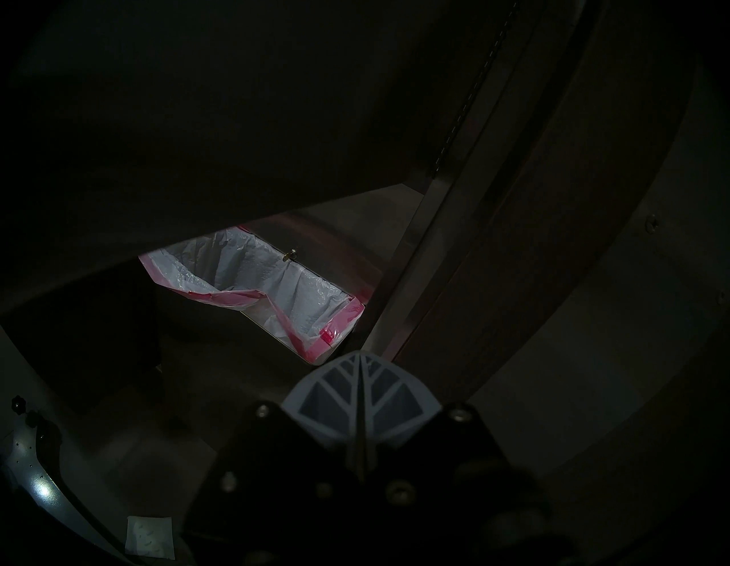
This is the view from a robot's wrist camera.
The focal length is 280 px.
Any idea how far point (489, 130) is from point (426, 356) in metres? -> around 0.269 meters
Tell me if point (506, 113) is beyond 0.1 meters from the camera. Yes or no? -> yes
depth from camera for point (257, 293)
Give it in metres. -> around 0.422 meters
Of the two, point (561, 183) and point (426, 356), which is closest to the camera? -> point (561, 183)
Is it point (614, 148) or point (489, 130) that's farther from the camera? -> point (489, 130)
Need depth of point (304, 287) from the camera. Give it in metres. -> around 0.569 meters
